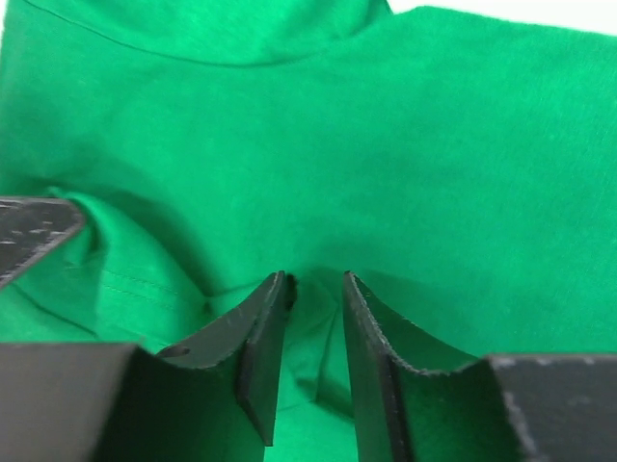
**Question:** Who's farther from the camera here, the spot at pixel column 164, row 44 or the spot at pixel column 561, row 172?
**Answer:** spot at pixel column 164, row 44

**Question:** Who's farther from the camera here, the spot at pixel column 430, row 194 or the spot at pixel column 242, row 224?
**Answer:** spot at pixel column 242, row 224

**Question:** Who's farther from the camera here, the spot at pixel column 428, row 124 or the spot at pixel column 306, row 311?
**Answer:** spot at pixel column 306, row 311

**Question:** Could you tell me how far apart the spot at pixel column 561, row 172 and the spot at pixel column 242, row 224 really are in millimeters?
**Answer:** 125

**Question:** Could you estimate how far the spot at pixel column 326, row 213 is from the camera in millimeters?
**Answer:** 157

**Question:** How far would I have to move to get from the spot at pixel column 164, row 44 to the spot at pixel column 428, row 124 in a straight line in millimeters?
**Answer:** 120

